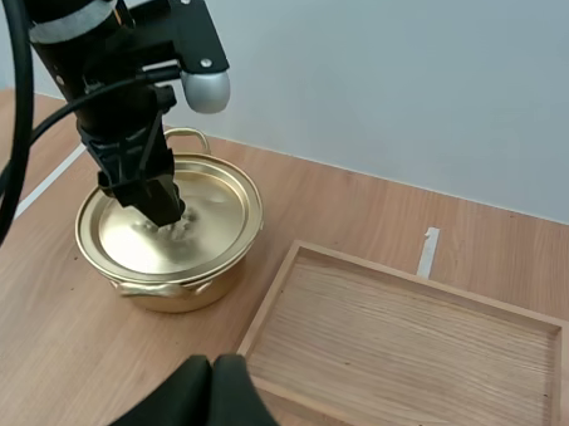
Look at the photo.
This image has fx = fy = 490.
I'd like the distance from the camera to the surface at column 520, row 342. I need it in cm. No need to be exact. -> The depth is 43 centimeters.
Say whether the surface at column 406, row 47 sits closer to the lens than the surface at column 204, row 263 does. -> No.
How far away from the viewer does the surface at column 180, row 278 sit (cm)? No need to be exact. -> It's about 40 centimeters away.
How far is the surface at column 175, row 9 from where the picture was taken (cm)? No need to be exact. -> Approximately 34 centimeters.
Report the depth value at the surface at column 328, row 406. I need it in cm. No need to be exact. -> The depth is 38 centimeters.
i need the depth for the surface at column 53, row 307
I need it in cm. No need to be exact. -> 46 centimeters.
Measure the straight-line distance from the surface at column 180, row 278 to the surface at column 328, row 406. I need it in cm. No need to be exact. -> Best guess: 16 centimeters.
